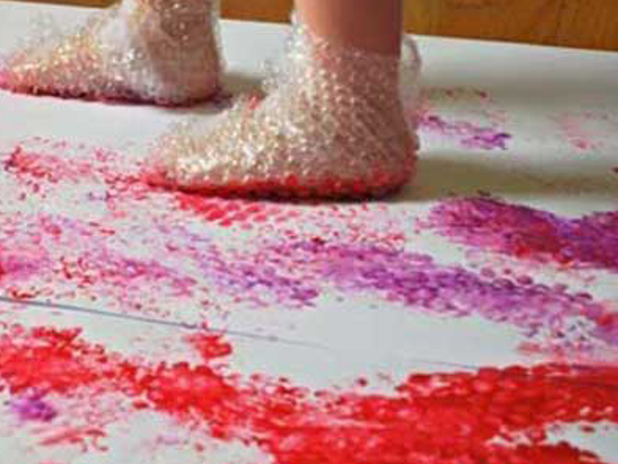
the bubble wrap sock at pixel (x=305, y=128) overall length	0.2 metres
the bubble wrap sock at pixel (x=305, y=128) observed depth	1.5 metres
